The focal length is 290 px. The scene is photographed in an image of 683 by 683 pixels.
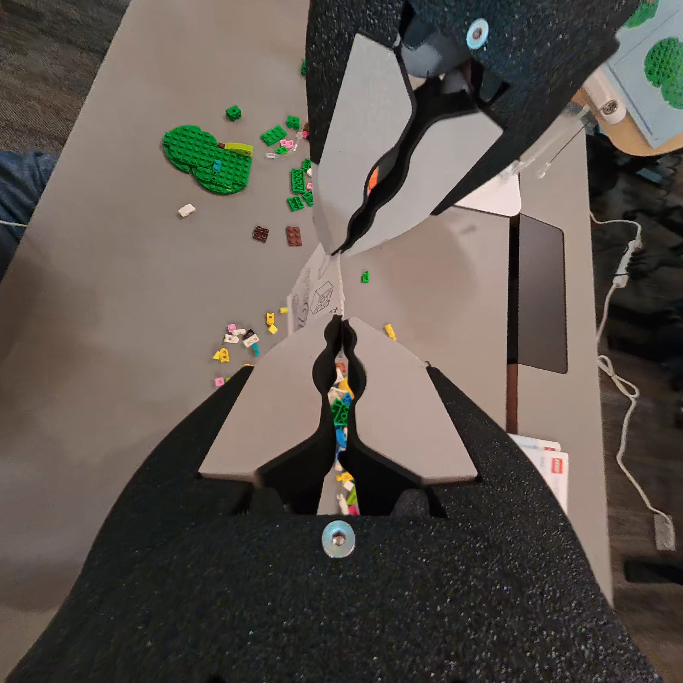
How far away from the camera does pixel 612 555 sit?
125.7 cm

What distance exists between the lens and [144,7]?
1.170 ft

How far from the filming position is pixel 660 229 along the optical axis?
5.830 ft

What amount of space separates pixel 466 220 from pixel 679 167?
9.406 ft

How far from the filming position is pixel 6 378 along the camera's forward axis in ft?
0.841

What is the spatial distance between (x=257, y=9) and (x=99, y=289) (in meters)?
0.448

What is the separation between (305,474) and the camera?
0.227 feet

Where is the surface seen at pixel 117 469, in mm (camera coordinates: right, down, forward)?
(-208, 119, 266)

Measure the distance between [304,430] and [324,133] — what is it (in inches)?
4.14

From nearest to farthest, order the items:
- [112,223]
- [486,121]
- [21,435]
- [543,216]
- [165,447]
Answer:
[165,447]
[486,121]
[21,435]
[112,223]
[543,216]

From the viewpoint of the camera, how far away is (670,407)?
1541mm

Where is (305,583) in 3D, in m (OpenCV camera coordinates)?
(-0.006, 0.037, 0.044)

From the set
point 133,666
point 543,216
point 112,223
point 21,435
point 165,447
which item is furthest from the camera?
point 543,216

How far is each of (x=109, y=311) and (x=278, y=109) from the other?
33.2 centimetres

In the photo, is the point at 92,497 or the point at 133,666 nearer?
the point at 133,666

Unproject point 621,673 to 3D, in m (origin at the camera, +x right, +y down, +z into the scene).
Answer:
(0.038, 0.045, 0.038)

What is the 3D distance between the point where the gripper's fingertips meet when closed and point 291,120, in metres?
0.373

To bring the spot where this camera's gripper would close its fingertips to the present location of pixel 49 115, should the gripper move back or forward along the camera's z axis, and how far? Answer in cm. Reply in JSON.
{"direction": "forward", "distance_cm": 83.0}

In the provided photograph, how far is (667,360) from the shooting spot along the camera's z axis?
1496mm

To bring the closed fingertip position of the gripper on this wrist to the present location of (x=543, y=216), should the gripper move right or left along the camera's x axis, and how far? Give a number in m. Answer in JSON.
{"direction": "right", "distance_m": 0.345}

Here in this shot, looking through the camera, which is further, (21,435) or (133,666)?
(21,435)

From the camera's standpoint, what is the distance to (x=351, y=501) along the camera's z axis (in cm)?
31.4

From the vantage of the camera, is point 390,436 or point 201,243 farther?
point 201,243

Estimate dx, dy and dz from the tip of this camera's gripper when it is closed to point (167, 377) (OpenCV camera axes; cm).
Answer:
(-17.7, 4.6, 14.9)

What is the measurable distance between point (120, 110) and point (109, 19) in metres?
1.375

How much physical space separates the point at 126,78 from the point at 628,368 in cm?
216.2

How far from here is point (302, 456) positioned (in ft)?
0.220
